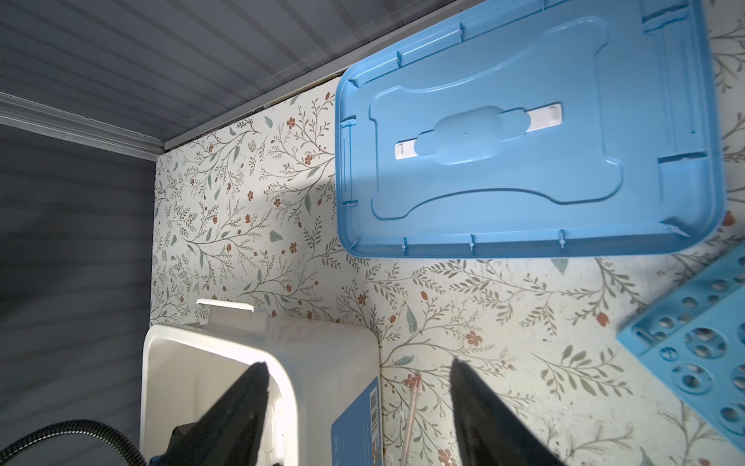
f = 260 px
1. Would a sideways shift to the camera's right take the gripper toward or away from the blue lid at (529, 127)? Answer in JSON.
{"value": "toward"}
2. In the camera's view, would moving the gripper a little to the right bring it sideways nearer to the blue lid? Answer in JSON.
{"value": "yes"}
